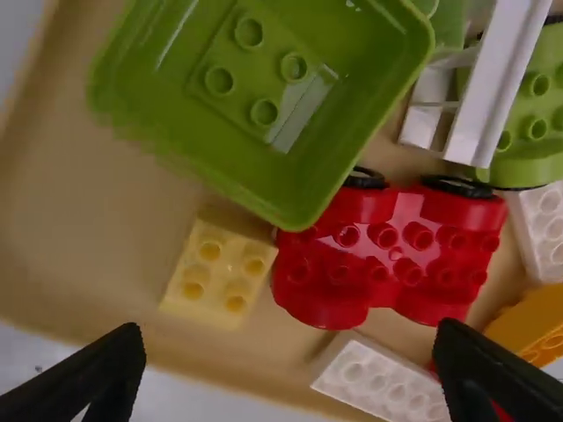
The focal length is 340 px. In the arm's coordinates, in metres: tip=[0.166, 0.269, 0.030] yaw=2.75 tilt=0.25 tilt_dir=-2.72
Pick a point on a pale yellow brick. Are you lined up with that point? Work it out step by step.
Pale yellow brick: pixel (221, 272)
Spot straight below the gripper: (270, 268)
Gap right in the picture ≈ -0.019 m
Gap up in the picture ≈ 0.000 m
Picture right, in the arm's axes = (cos(yaw), sin(yaw)) = (cos(2.75), sin(2.75)) = (-0.924, 0.382)
Picture up, in the arm's axes = (-sin(yaw), cos(yaw)) = (-0.382, -0.924)
Move = gap right * picture right + gap up * picture up = -0.019 * (-0.924, 0.382) + 0.000 * (-0.382, -0.924) = (0.018, -0.007) m
Goal = tip + move = (0.166, 0.269) + (0.018, -0.007) = (0.184, 0.262) m
Distance to move = sqrt(0.018^2 + (-0.007)^2) = 0.019 m
Lined up (within 0.02 m)? 0.019 < 0.02, so yes
